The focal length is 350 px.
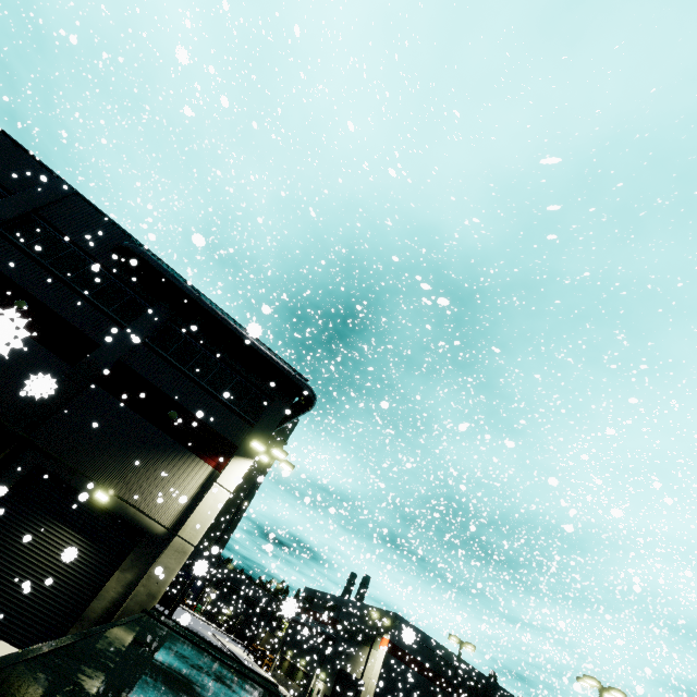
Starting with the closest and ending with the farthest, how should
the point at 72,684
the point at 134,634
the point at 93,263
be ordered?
the point at 72,684, the point at 134,634, the point at 93,263

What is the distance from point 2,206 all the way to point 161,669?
73.1 feet

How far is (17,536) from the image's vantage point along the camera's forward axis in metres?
12.8

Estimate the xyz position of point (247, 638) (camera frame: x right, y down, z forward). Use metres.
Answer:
(-19.66, 56.63, 68.00)

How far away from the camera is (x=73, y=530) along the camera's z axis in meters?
13.6

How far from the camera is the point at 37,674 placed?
1.27 metres

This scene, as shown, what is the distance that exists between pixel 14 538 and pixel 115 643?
1585cm

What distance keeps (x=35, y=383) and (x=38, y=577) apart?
16.9 m

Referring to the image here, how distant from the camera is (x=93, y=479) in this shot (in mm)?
14102

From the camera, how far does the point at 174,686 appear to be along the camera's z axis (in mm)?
2100

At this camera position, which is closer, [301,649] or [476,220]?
[476,220]

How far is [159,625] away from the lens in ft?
12.5

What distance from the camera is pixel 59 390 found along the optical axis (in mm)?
14703

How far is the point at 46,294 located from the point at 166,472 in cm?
984

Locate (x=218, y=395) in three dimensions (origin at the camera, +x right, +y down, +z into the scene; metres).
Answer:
(-6.84, 2.49, 18.31)

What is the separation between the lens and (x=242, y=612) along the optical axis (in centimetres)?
7544

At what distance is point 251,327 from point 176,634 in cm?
360

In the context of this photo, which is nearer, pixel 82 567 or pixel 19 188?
pixel 82 567

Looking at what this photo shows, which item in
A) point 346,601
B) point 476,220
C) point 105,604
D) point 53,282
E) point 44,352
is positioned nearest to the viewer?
point 476,220

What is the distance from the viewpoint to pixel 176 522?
50.0 feet

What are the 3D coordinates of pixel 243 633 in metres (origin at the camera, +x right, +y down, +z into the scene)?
(-20.49, 55.52, 67.94)

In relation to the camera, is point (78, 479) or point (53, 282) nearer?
point (78, 479)

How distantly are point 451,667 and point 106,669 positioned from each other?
52.2m
